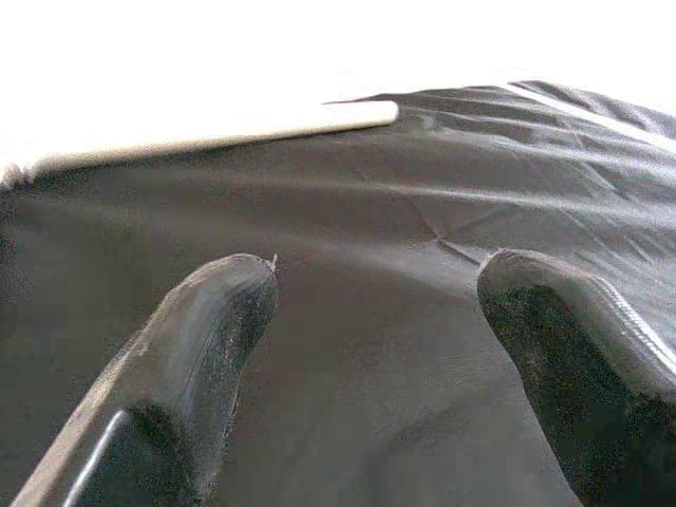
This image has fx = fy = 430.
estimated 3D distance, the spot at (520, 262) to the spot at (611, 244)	12.4 in
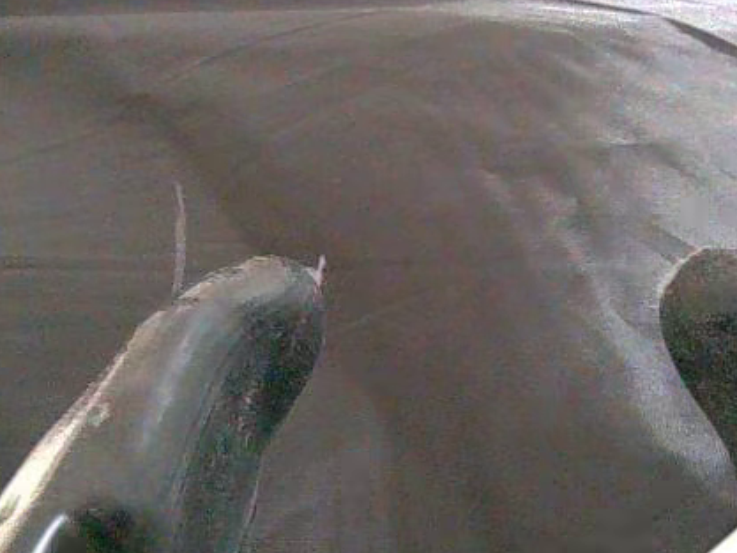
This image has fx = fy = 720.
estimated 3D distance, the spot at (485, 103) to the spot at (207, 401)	8.1 in
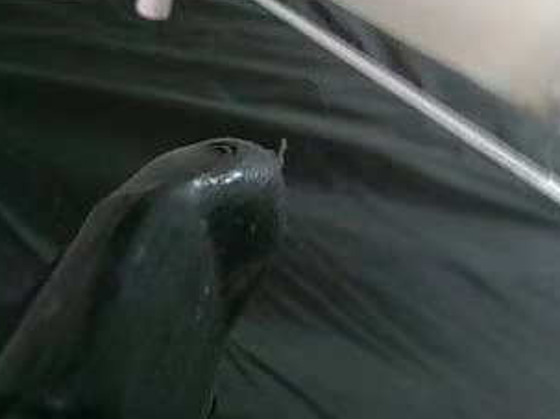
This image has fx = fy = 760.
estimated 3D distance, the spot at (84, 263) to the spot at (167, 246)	0.3 in
